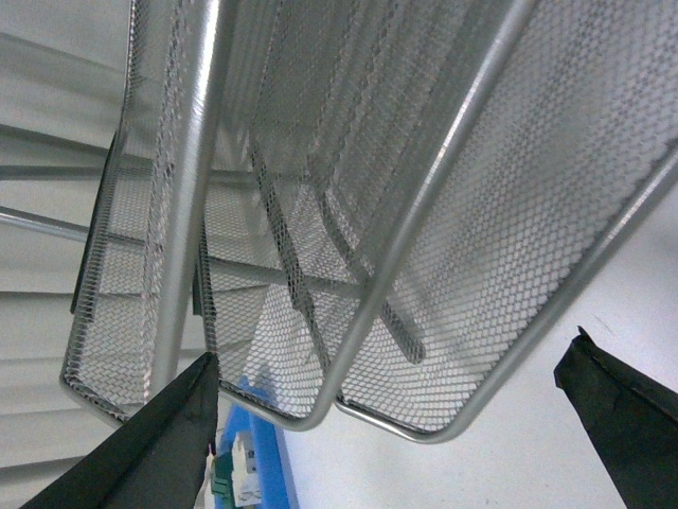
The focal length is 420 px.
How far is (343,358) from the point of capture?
14.2 cm

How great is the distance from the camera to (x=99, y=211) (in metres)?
0.251

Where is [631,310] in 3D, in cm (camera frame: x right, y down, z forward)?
(10.8, 1.9, 15.4)

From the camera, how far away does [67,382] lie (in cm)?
16.5

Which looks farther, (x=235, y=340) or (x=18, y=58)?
(x=18, y=58)

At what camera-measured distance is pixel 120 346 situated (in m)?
0.181

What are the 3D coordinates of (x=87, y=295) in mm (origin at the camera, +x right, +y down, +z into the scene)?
(-120, 17, 200)

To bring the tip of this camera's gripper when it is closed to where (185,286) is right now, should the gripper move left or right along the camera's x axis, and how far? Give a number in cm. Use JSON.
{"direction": "left", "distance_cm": 4.8}

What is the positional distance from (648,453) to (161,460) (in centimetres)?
8.8

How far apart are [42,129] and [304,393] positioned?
0.327 m

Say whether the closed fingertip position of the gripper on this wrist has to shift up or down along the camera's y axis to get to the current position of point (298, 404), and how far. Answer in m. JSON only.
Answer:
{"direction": "down", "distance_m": 0.035}

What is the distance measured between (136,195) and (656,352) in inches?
11.13

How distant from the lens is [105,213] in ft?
0.819

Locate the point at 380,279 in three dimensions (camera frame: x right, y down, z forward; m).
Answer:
(0.012, 0.006, 0.124)

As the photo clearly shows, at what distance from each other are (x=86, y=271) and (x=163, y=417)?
16.6 cm

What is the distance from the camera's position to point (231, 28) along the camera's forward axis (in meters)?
0.082

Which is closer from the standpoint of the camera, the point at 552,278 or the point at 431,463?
the point at 552,278

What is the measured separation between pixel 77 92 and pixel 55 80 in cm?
1.6

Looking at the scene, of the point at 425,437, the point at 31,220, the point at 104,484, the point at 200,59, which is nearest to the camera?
the point at 104,484

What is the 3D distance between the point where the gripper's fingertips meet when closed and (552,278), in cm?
7.7

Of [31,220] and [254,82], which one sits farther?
[254,82]

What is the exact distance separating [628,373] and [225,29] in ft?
0.344

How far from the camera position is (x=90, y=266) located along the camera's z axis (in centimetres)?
21.4

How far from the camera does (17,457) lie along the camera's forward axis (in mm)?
578

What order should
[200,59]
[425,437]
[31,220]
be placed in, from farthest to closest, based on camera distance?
1. [31,220]
2. [425,437]
3. [200,59]

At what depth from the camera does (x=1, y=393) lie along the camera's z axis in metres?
0.504

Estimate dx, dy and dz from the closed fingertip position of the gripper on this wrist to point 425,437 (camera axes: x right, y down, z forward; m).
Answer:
(0.027, 0.050, 0.071)
